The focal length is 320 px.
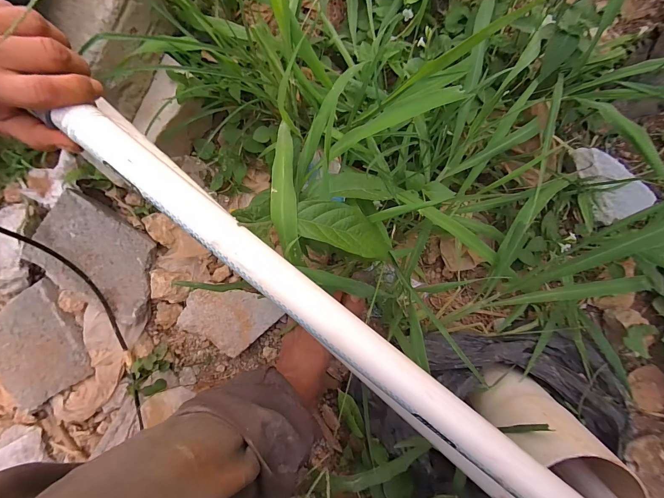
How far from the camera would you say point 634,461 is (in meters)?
0.476

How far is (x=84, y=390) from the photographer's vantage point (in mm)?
562

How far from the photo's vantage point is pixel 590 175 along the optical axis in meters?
0.451

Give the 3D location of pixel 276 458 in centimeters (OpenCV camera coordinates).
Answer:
(-4.6, 17.4, 27.4)

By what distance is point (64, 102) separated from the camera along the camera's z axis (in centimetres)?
24.8

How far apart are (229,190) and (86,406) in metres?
0.439

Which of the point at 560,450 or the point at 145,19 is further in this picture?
the point at 145,19

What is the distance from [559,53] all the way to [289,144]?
0.335 meters

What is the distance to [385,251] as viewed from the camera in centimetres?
35.6

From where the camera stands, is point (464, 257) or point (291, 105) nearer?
point (291, 105)

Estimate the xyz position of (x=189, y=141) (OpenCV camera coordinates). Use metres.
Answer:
(-0.233, -0.178, 0.532)

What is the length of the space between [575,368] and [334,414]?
0.371 meters

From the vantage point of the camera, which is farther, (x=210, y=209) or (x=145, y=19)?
(x=145, y=19)

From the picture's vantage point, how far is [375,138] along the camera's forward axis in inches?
16.59

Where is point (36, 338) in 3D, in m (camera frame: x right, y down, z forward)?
(-0.502, 0.152, 0.564)

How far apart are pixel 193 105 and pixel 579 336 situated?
2.122 feet

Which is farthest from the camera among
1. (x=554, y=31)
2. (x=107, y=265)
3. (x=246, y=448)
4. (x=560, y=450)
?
(x=107, y=265)

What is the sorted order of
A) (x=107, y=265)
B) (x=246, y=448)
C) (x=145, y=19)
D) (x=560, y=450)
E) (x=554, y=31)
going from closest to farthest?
1. (x=246, y=448)
2. (x=560, y=450)
3. (x=554, y=31)
4. (x=145, y=19)
5. (x=107, y=265)

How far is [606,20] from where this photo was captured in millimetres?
323

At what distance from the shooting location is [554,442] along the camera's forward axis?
0.328m

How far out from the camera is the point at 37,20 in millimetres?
246

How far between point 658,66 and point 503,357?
379 mm

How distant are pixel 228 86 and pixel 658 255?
0.608 m
